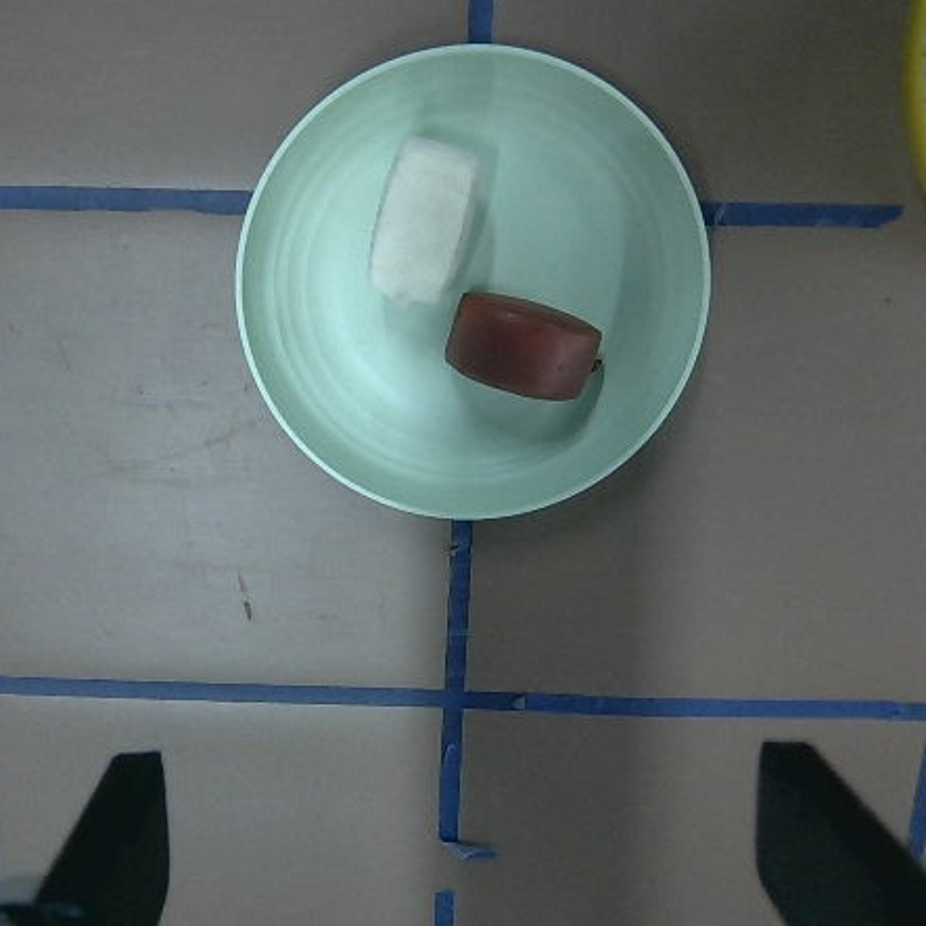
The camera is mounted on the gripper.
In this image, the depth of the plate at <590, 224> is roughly 42 cm.
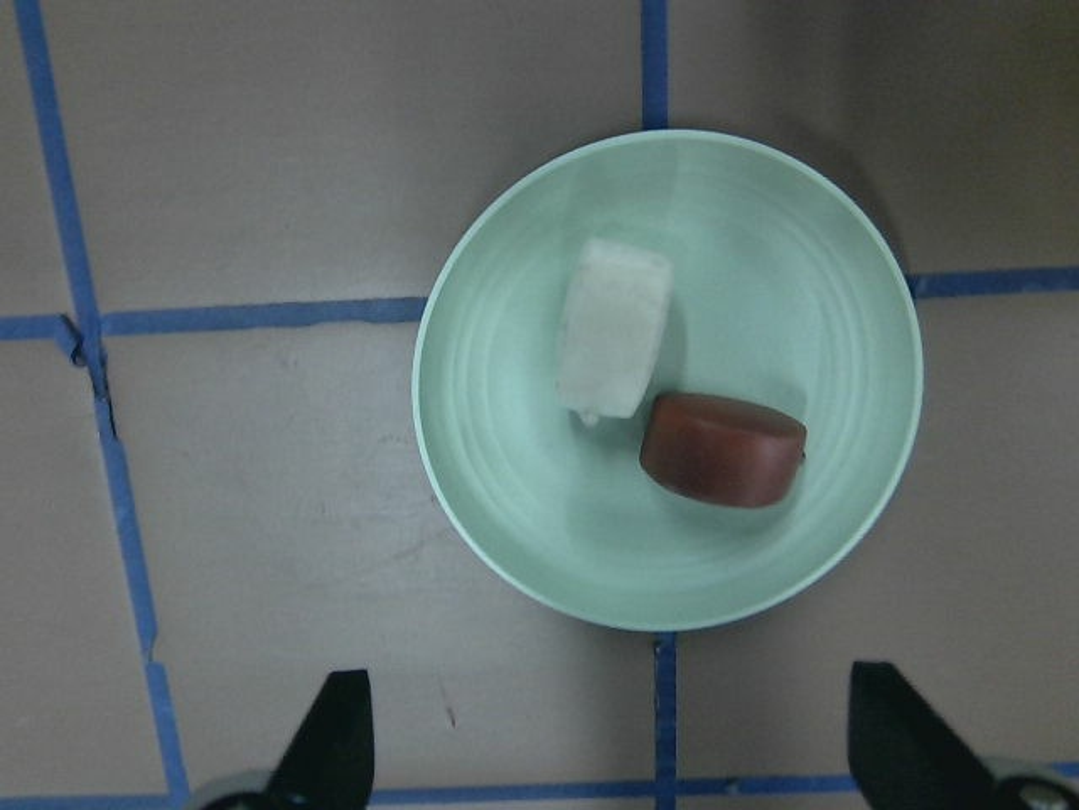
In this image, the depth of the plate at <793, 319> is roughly 32 cm.
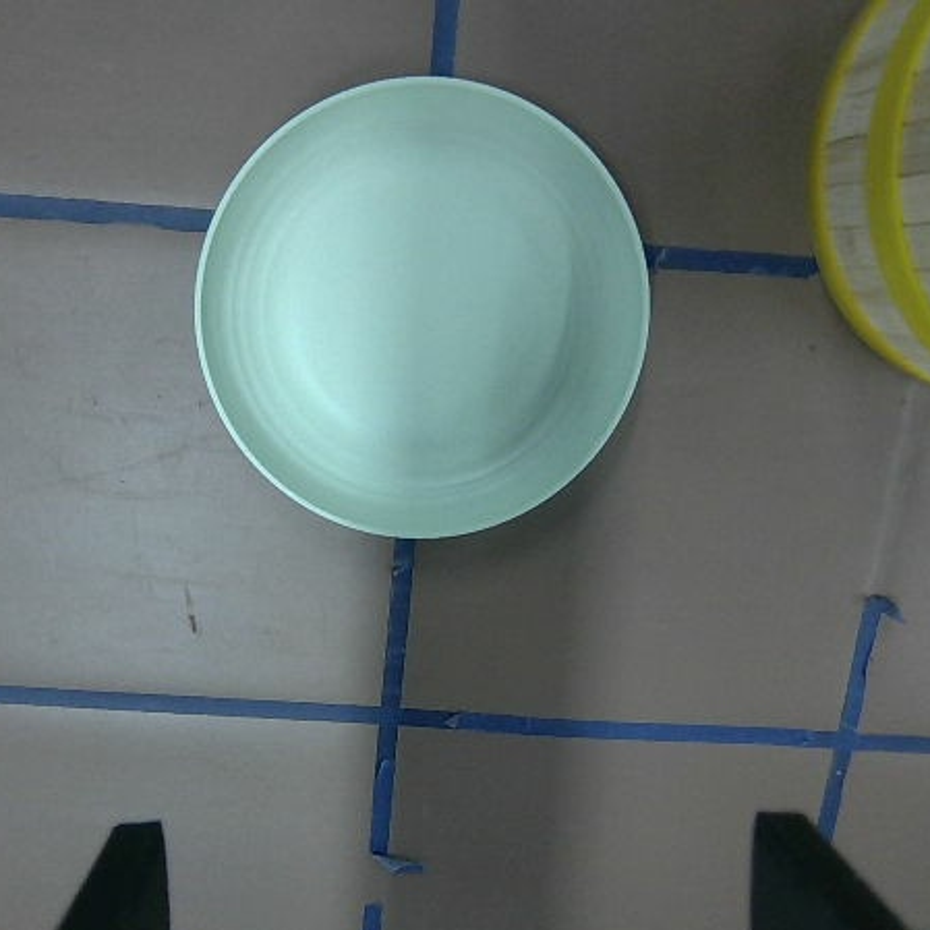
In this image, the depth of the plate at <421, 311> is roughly 44 cm.
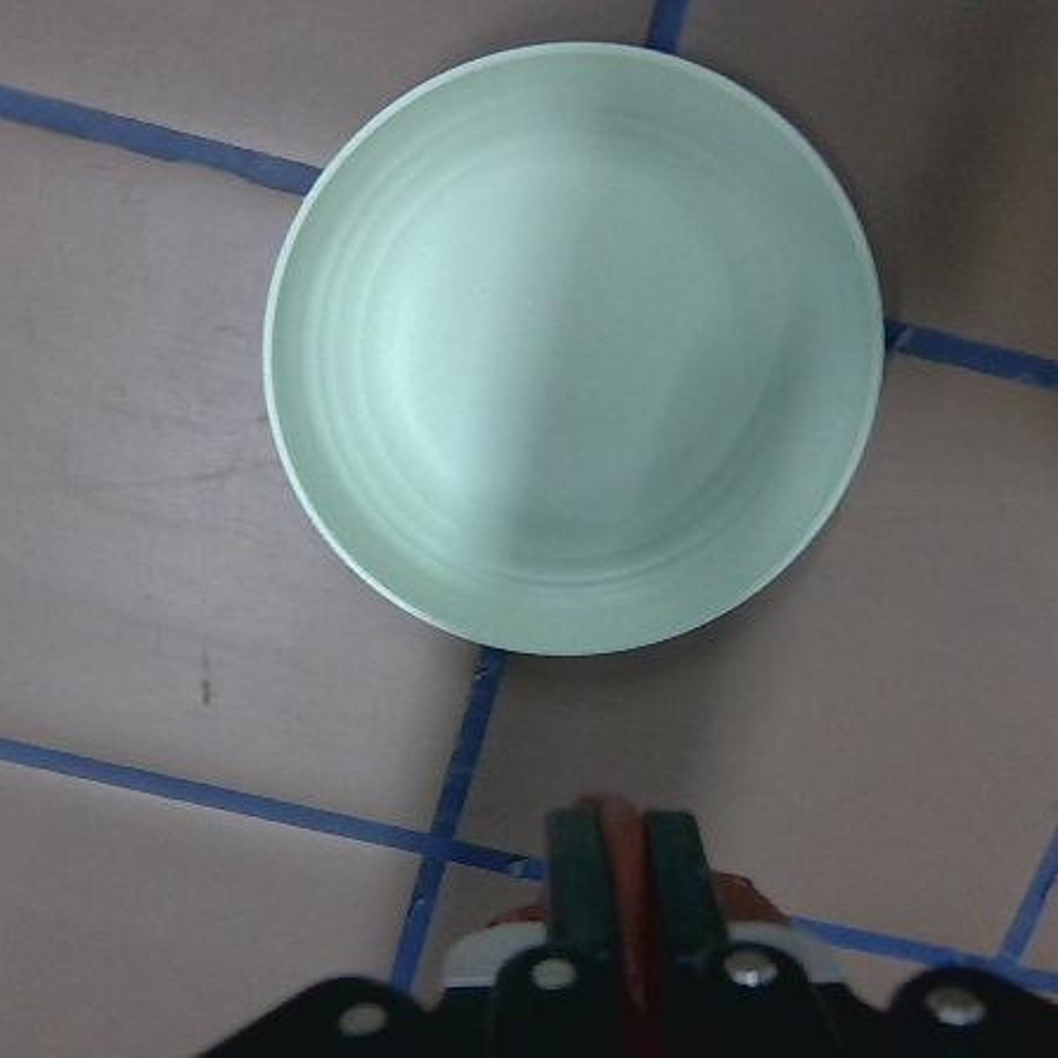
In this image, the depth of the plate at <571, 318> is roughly 37 cm.
